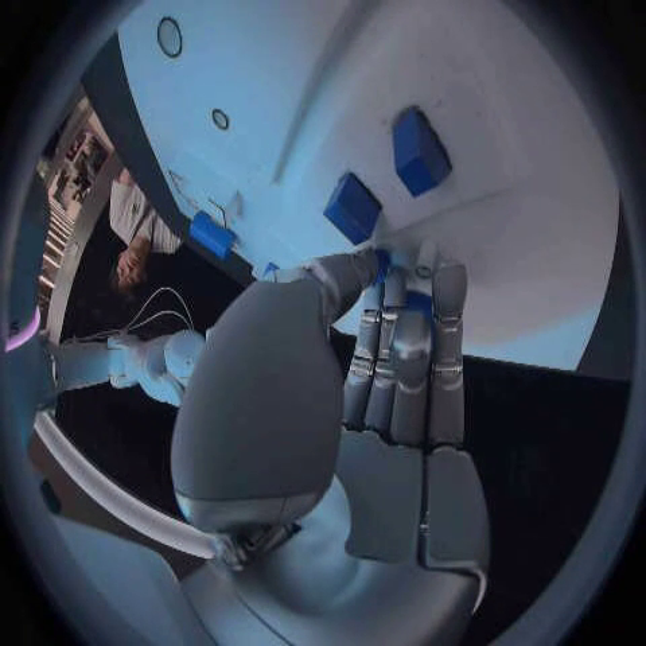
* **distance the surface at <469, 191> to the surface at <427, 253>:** 1.5 in
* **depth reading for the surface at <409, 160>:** 1.6 in
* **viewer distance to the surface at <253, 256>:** 9.2 in
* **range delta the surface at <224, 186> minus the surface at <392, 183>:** 2.1 in
